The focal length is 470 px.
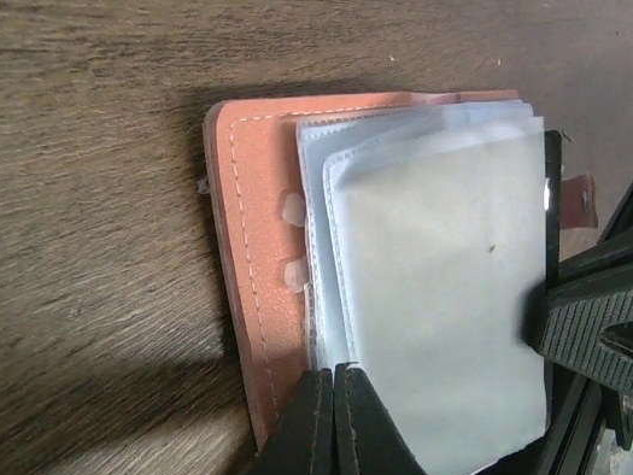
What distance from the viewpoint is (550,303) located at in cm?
11.1

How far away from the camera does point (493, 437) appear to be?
0.123 m

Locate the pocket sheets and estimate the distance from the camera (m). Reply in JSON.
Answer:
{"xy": [434, 294], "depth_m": 0.105}

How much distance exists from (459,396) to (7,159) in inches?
4.11

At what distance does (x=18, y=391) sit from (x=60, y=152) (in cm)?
3.3

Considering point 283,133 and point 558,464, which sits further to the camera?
point 558,464

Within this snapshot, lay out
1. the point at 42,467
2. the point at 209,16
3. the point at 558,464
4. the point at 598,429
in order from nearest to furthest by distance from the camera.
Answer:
1. the point at 42,467
2. the point at 209,16
3. the point at 558,464
4. the point at 598,429

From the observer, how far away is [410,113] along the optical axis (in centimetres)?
10.8

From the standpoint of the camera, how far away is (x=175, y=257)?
0.080 meters

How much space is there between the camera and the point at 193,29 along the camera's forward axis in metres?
0.083

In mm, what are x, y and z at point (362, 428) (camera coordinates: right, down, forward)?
(6, 27, 67)

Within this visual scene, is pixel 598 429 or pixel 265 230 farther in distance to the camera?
pixel 598 429

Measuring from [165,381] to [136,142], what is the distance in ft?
0.128

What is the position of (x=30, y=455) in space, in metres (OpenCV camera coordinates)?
(-0.038, 0.029, 0.064)

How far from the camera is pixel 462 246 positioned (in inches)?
4.09

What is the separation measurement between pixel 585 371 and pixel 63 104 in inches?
4.88

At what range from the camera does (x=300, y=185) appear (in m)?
0.091

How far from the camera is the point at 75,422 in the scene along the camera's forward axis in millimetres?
68
